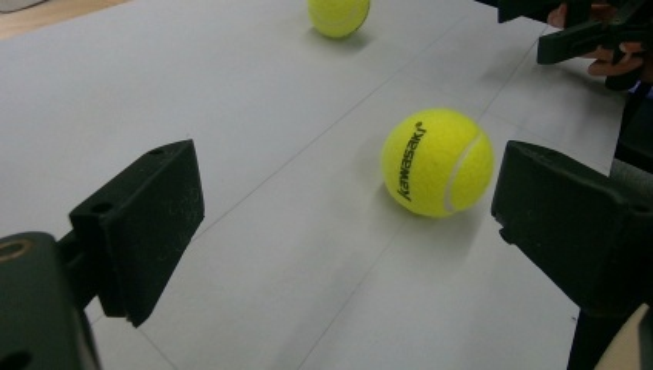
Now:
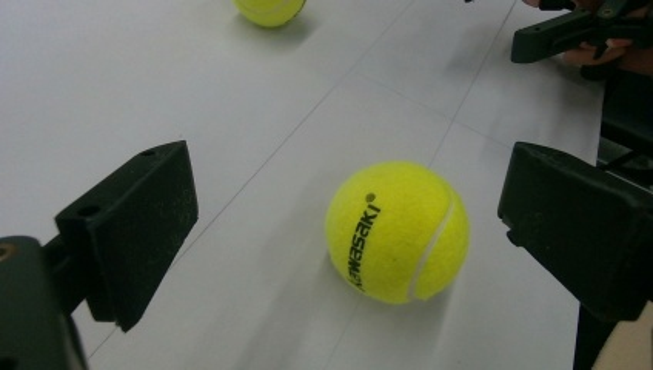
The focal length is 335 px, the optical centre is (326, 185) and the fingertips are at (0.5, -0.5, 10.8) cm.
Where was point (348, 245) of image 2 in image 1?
[401, 158]
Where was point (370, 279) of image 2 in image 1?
[416, 183]
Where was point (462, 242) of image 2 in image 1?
[488, 161]
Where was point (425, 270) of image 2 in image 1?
[459, 174]
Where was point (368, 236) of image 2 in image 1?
[417, 148]
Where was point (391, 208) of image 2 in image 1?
[434, 129]
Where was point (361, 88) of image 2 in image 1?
[407, 84]
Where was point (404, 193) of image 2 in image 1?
[444, 121]
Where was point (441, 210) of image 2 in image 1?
[472, 133]
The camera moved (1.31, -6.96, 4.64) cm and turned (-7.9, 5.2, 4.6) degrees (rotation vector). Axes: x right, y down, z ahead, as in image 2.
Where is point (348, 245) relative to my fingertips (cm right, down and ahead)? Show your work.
Same point in image 1: (401, 158)
Lens distortion: small
Corrected for the turn = (401, 158) rotated by (7.9, -5.2, -4.6) degrees = (367, 107)
Shift in y = 107 - 245 = -138 px
Pixels from centre = 107 - 185 = -78 px
Depth = (focal length · move down - pixels from centre · move ahead) / shift = (335 · (-6.96) - (-78) · 4.64) / (-138) = (-2331.6 - (-361.92)) / (-138) = -1969.68 / (-138) = 14.3 cm
Right of the camera = (x - centre x) · depth / focal length = (348 - 326) · 14.3 / 335 = 0.9 cm
Down from the camera = (y - centre y) · depth / focal length = (245 - 185) · 14.3 / 335 = 2.6 cm
From the fingertips = (right, down, depth) - fingertips = (0.9, 2.6, 14.3) - (0.5, -0.5, 10.8) = (0.4, 3.1, 3.5) cm
Between the fingers? no
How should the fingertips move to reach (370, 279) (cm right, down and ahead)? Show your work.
Same point in image 1: (416, 183)
Lens distortion: small
Corrected for the turn = (416, 183) rotated by (7.9, -5.2, -4.6) degrees = (383, 131)
Shift in y = 131 - 279 = -148 px
Pixels from centre = 131 - 185 = -54 px
Depth = (focal length · move down - pixels from centre · move ahead) / shift = (335 · (-6.96) - (-54) · 4.64) / (-148) = (-2331.6 - (-250.56)) / (-148) = -2081.04 / (-148) = 14.1 cm
Right of the camera = (x - centre x) · depth / focal length = (370 - 326) · 14.1 / 335 = 1.9 cm
Down from the camera = (y - centre y) · depth / focal length = (279 - 185) · 14.1 / 335 = 4.0 cm
From the fingertips = (right, down, depth) - fingertips = (1.9, 4.0, 14.1) - (0.5, -0.5, 10.8) = (1.4, 4.5, 3.3) cm
Between the fingers? no
